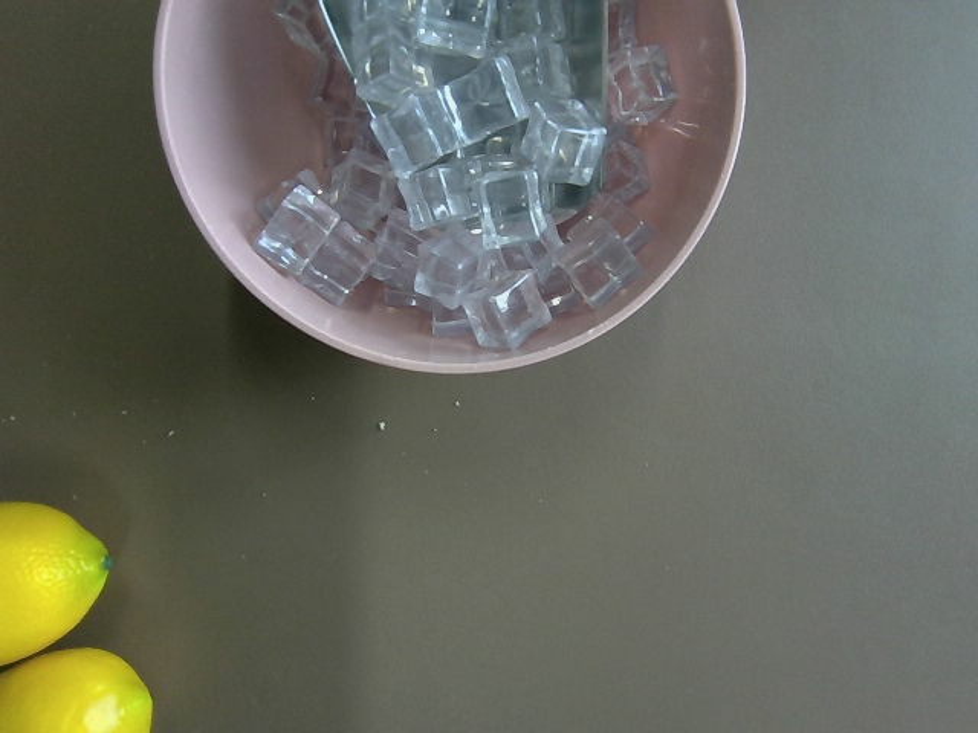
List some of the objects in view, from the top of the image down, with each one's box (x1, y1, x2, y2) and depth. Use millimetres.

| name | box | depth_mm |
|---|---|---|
| pink bowl | [154, 0, 746, 373] | 274 |
| clear ice cube | [504, 35, 573, 101] | 253 |
| clear ice cube | [608, 46, 677, 125] | 286 |
| clear ice cube | [442, 57, 529, 150] | 245 |
| clear ice cube | [371, 90, 461, 177] | 252 |
| clear ice cube | [521, 99, 607, 186] | 247 |
| clear ice cube | [602, 137, 651, 203] | 296 |
| clear ice cube | [327, 150, 394, 231] | 280 |
| clear ice cube | [397, 160, 478, 229] | 257 |
| clear ice cube | [475, 170, 549, 249] | 254 |
| clear ice cube | [254, 183, 341, 275] | 270 |
| clear ice cube | [553, 218, 642, 308] | 268 |
| clear ice cube | [298, 221, 376, 305] | 277 |
| clear ice cube | [414, 226, 487, 308] | 263 |
| clear ice cube | [461, 270, 552, 350] | 262 |
| yellow lemon | [0, 502, 112, 666] | 292 |
| yellow lemon | [0, 647, 153, 733] | 293 |

